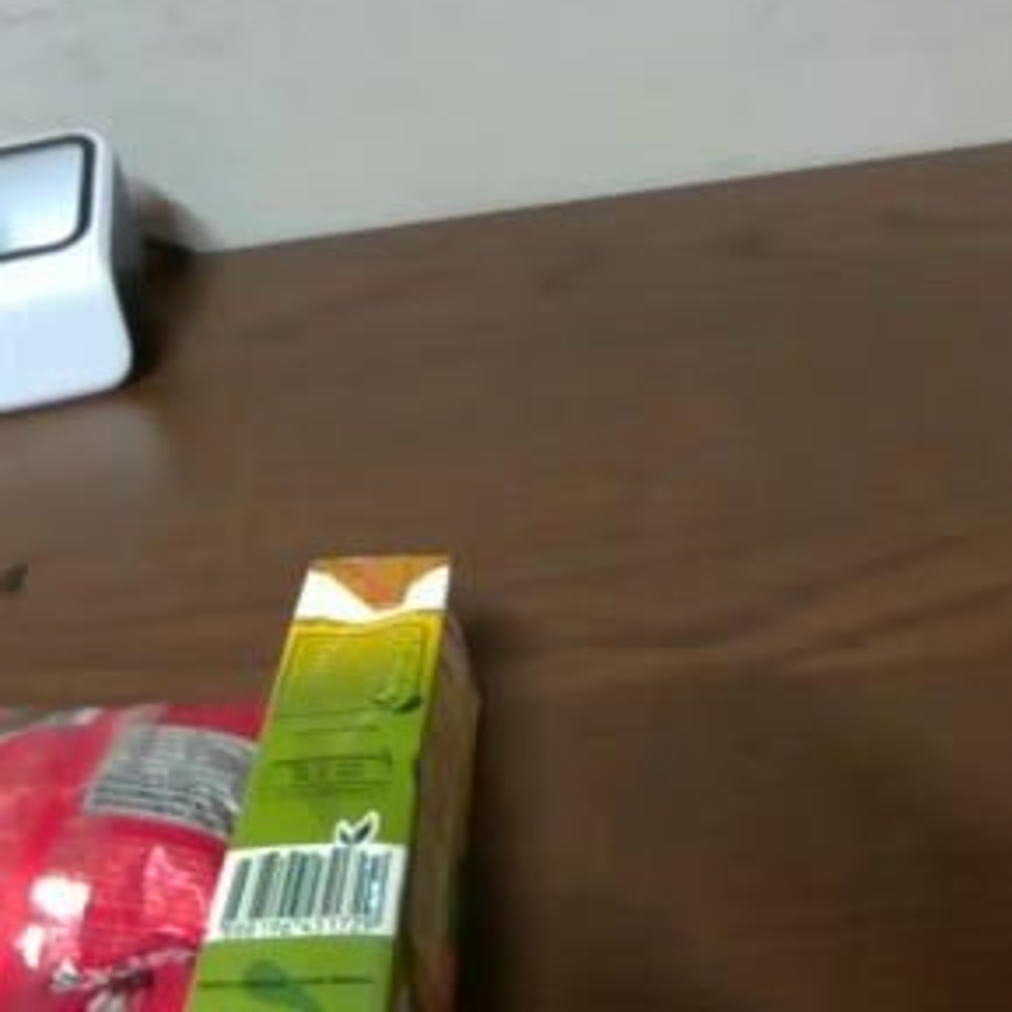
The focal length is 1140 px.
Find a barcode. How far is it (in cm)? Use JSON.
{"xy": [306, 891], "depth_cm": 21.5}
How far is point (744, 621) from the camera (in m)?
0.33
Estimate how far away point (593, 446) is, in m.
0.42
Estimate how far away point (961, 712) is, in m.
0.30
